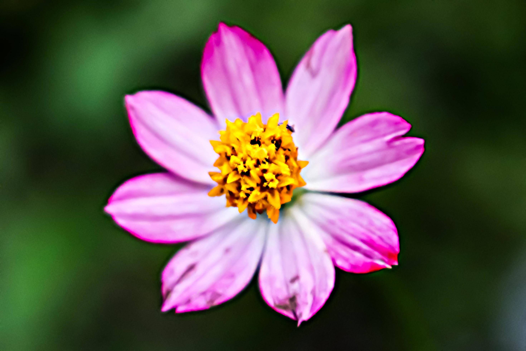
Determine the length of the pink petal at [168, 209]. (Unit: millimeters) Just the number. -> 19
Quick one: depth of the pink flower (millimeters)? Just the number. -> 85
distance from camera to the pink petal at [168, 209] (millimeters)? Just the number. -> 89
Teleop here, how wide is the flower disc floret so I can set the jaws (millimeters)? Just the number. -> 14
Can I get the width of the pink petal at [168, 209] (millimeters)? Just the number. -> 10
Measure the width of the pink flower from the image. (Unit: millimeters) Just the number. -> 40
